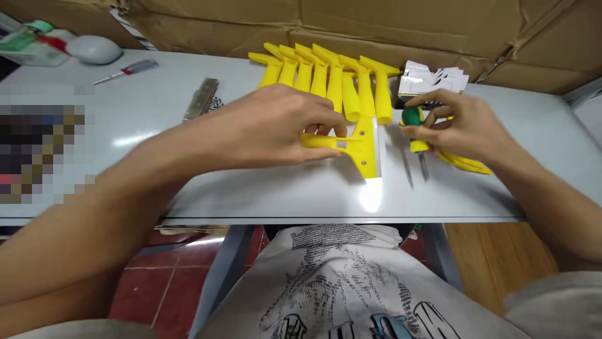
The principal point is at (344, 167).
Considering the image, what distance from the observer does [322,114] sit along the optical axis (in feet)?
0.40

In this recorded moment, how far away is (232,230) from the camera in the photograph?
13.39 inches

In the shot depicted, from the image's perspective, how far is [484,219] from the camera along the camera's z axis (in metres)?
0.24

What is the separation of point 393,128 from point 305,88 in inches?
6.94

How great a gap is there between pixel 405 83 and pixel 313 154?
253 millimetres

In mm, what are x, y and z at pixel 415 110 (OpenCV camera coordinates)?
(104, -111, 221)

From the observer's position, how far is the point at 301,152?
13.5 centimetres

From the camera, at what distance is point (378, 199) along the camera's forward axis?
223 millimetres

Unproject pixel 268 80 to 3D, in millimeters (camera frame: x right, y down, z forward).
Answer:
(-131, -199, 259)

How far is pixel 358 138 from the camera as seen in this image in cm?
18.2

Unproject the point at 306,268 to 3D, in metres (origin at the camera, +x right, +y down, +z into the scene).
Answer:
(-0.075, 0.259, 0.294)

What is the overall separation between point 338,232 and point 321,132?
33.2 cm

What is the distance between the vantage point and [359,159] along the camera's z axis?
0.603ft

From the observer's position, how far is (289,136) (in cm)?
11.5

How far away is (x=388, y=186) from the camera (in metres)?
0.23

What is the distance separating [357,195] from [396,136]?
0.15 metres

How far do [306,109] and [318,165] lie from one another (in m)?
0.13
